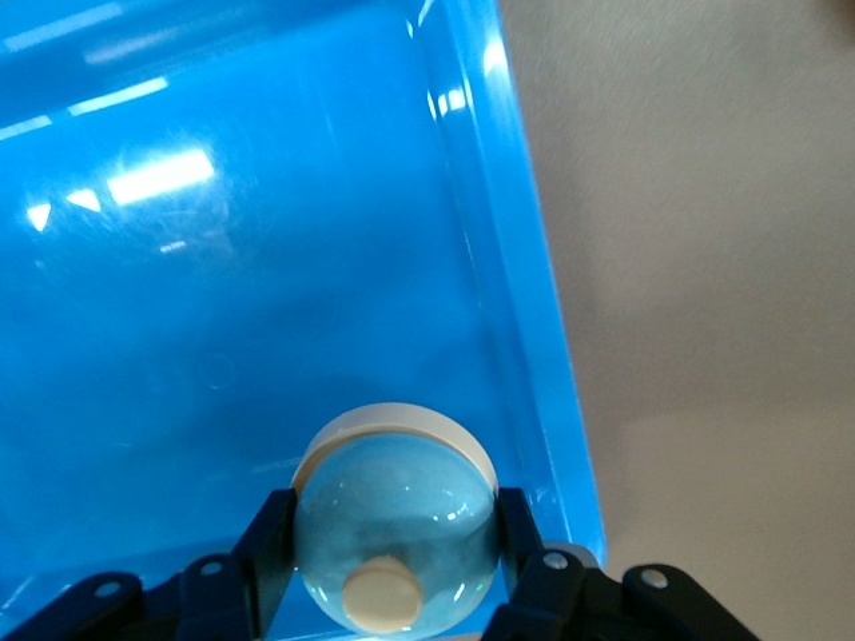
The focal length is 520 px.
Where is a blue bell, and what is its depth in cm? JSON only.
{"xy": [390, 553], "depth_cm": 12.6}
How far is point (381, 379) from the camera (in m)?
0.21
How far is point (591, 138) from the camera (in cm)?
17.9
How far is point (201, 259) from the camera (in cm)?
19.9
